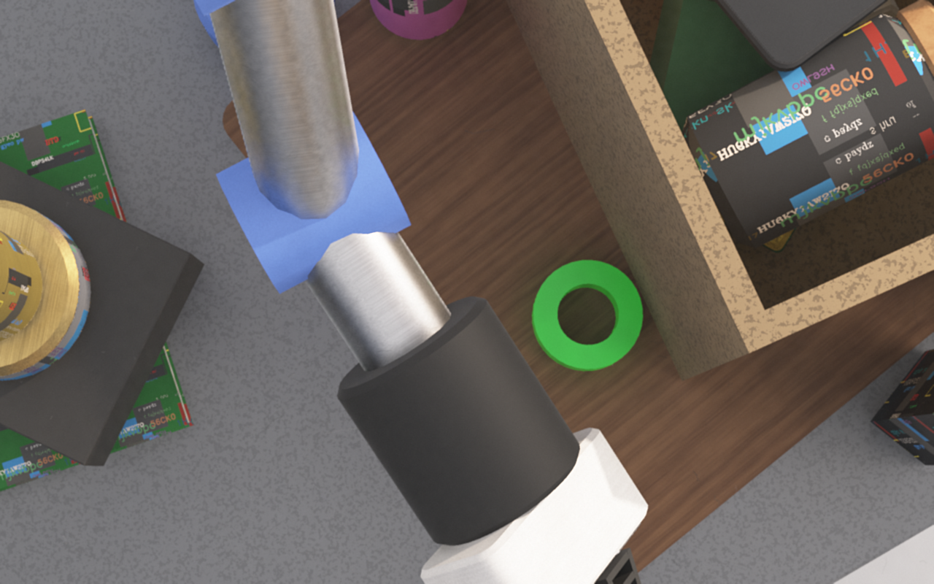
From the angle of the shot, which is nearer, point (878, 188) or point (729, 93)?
point (729, 93)

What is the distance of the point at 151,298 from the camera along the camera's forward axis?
0.867 metres

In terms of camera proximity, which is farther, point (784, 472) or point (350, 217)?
point (784, 472)

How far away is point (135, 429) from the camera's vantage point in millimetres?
908

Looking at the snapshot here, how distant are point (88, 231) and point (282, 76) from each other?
295mm

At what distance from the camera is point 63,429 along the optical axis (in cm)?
86.0

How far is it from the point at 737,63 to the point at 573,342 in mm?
175

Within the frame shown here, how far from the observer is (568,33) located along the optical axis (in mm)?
797

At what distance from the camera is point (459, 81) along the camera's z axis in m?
0.944

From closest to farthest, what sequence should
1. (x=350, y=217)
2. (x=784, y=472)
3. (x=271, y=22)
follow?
(x=271, y=22), (x=350, y=217), (x=784, y=472)

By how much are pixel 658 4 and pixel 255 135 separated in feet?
1.199

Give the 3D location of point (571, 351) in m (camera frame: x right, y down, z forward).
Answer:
(0.054, 0.031, 0.910)

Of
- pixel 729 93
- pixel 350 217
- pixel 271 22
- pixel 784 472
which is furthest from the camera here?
pixel 784 472

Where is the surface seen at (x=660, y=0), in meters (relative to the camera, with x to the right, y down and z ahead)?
(0.104, -0.157, 0.946)

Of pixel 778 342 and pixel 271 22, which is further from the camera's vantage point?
pixel 778 342

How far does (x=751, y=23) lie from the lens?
0.774 metres

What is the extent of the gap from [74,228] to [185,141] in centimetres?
9.7

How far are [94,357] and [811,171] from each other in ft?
1.171

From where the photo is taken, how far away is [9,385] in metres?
0.862

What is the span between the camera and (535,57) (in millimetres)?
932

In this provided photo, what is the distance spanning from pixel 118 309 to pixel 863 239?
0.389 m

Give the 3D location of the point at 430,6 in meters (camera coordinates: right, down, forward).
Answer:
(-0.018, -0.143, 0.878)

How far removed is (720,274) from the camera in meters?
0.712
